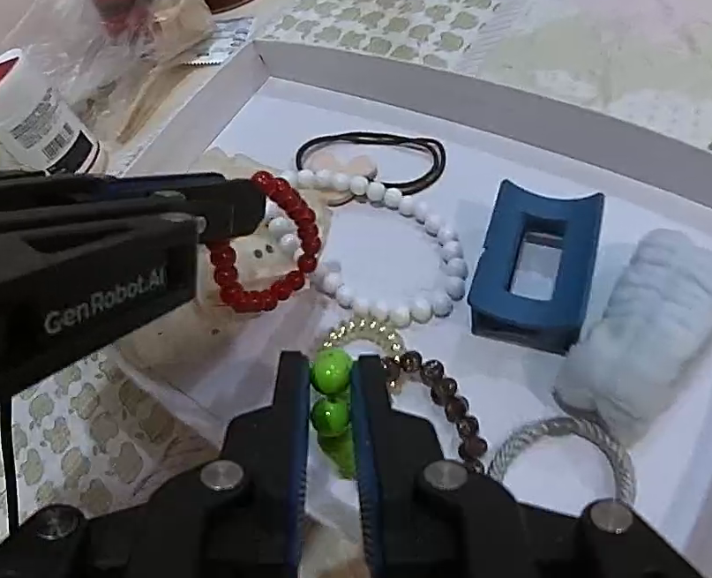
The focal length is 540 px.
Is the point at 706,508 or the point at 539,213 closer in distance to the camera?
the point at 706,508

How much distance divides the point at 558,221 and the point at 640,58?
0.158 metres

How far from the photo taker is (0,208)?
119 mm

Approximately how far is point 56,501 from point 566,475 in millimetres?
245

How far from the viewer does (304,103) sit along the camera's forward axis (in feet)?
1.069

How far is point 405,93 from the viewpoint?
29.3 centimetres

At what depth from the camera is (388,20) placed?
1.154 ft

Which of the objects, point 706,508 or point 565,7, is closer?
point 706,508

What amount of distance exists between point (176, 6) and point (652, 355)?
0.379 metres

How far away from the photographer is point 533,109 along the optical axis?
0.253m

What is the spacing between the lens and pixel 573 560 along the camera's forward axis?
69mm

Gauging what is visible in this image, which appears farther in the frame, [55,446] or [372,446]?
[55,446]

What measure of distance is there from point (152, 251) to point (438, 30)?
0.993 feet

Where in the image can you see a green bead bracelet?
(330,391)

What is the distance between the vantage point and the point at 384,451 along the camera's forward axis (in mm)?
92

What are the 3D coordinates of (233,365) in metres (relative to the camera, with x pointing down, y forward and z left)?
(0.037, 0.250, 0.057)

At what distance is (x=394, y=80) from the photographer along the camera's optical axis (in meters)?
0.291

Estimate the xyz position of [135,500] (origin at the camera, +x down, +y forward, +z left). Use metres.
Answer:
(0.104, 0.230, 0.103)
